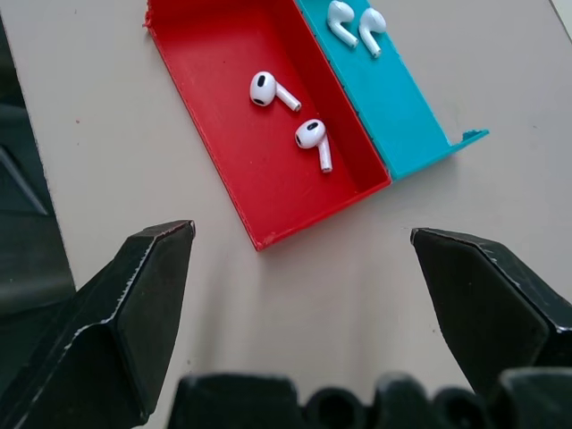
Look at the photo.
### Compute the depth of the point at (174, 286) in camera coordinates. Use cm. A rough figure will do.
8

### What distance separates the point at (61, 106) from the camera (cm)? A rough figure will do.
18

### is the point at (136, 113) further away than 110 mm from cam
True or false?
true

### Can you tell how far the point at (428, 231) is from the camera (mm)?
95

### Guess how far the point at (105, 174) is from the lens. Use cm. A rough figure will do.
18

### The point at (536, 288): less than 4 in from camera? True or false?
true

